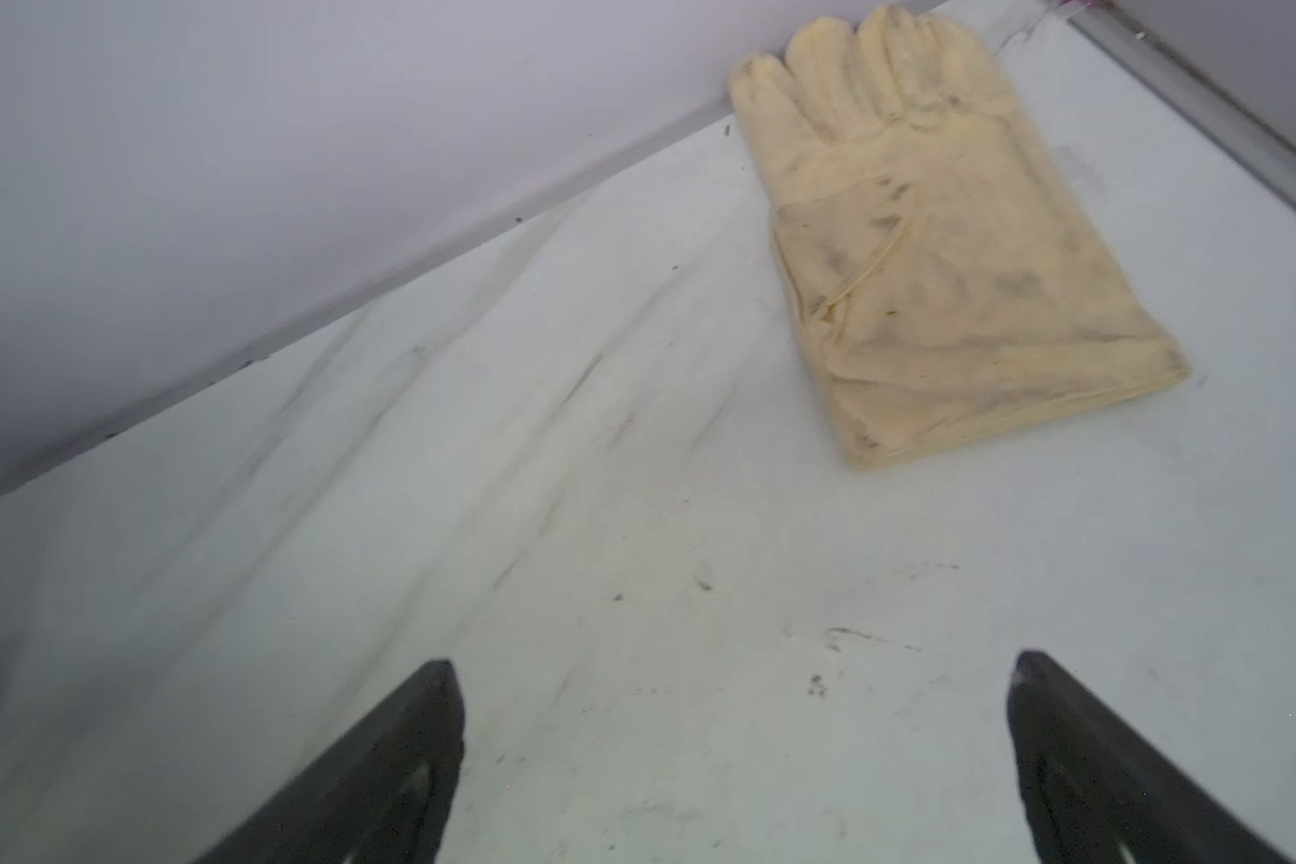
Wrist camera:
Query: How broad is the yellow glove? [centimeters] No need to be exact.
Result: 14
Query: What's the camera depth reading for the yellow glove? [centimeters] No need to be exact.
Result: 27
